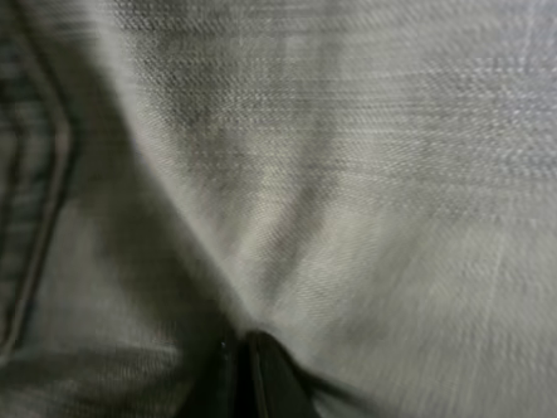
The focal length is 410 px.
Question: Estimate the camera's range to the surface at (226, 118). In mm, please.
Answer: 99 millimeters

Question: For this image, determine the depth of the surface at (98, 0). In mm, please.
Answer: 99 millimeters

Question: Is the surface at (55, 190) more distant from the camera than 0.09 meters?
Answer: Yes

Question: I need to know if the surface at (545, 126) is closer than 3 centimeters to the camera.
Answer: No

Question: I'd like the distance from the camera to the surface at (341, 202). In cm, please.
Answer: 9.2 centimeters

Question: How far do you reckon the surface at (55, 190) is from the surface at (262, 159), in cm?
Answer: 6.4 centimeters

